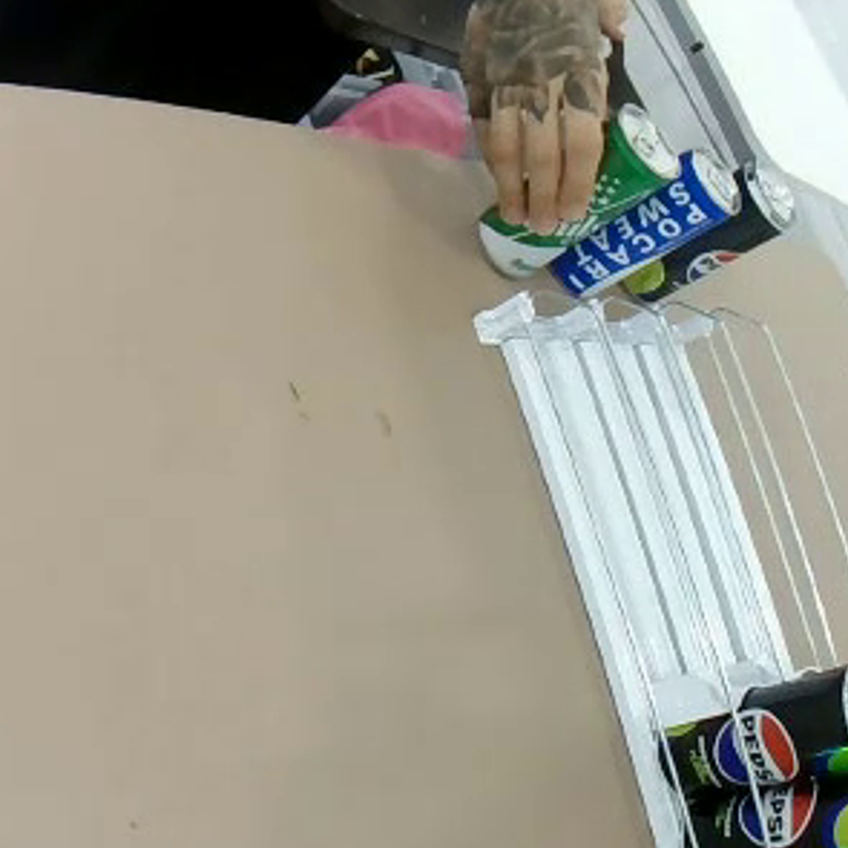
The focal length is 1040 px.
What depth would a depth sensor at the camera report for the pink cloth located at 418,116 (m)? 1.782
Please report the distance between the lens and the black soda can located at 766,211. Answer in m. 0.654
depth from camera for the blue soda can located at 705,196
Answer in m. 0.600
